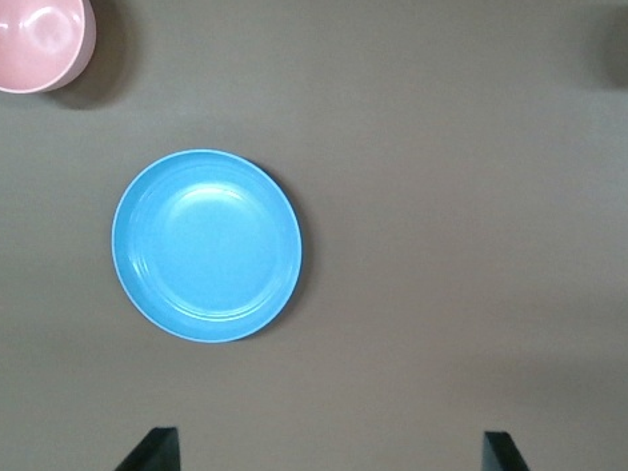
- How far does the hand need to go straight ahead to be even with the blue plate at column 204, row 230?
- 15.3 inches
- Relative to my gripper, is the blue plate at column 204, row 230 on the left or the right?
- Left
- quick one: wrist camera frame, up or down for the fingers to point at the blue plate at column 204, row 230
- Up
